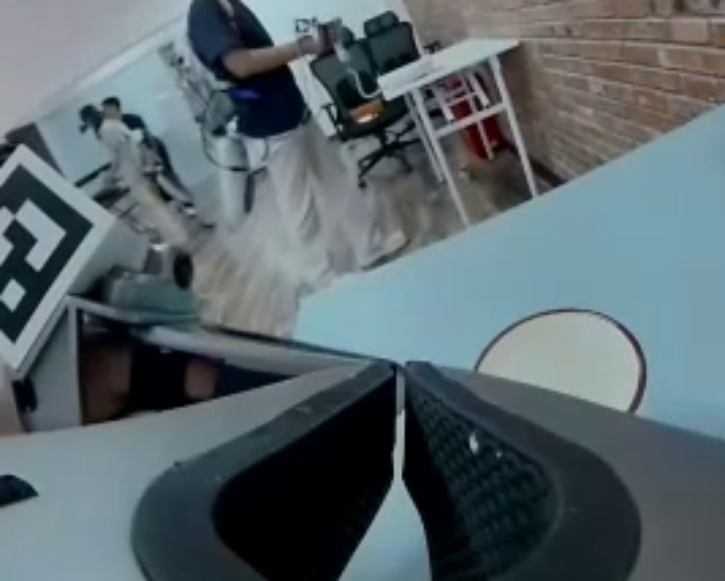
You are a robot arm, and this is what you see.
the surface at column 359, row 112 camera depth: 272 cm
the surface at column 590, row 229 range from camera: 36 cm
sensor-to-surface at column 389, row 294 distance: 44 cm
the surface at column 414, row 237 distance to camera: 206 cm
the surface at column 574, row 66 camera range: 102 cm
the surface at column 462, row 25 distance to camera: 190 cm
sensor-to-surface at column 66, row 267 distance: 13 cm
